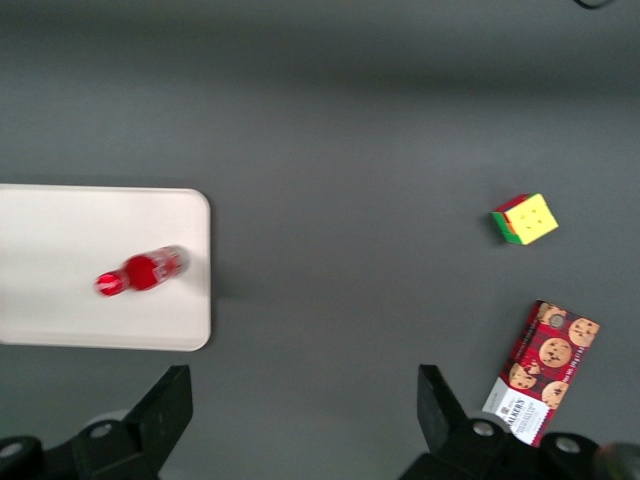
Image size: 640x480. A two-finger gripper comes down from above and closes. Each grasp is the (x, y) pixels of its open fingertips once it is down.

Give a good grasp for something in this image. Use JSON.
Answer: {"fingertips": [[513, 191], [529, 245]]}

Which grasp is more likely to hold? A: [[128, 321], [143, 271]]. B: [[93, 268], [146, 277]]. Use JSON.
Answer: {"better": "B", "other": "slips"}

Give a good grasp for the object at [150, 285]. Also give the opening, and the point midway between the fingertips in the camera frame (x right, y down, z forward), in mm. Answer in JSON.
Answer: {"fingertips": [[98, 263], [141, 295]], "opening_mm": 66, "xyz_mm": [-254, 48, 474]}

